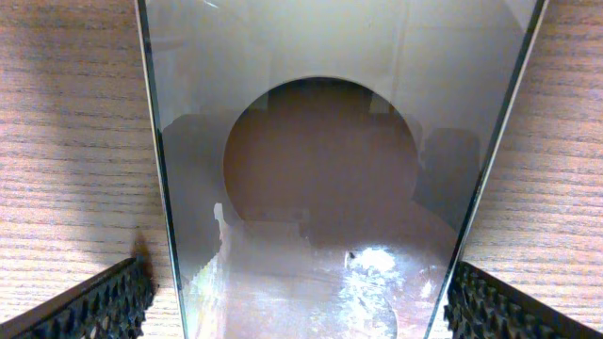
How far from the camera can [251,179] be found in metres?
0.078

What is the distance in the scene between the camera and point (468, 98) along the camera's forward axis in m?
0.070

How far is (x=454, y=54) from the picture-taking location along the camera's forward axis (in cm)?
6.6

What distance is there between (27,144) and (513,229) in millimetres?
136

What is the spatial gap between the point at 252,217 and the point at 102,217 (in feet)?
0.147

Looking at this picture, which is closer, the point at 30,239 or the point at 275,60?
the point at 275,60

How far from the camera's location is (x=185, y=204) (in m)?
0.081

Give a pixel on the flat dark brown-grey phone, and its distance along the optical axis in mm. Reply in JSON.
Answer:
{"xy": [320, 207], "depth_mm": 81}

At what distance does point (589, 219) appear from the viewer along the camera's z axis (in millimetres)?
88

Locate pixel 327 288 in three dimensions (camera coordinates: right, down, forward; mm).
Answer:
(7, 36, 92)

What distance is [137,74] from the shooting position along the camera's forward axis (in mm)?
71

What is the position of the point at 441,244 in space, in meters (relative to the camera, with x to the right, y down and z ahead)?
(0.039, 0.021, 0.086)

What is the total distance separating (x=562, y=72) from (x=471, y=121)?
0.078ft

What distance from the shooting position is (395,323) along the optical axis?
0.326 feet

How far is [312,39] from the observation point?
6.4 cm
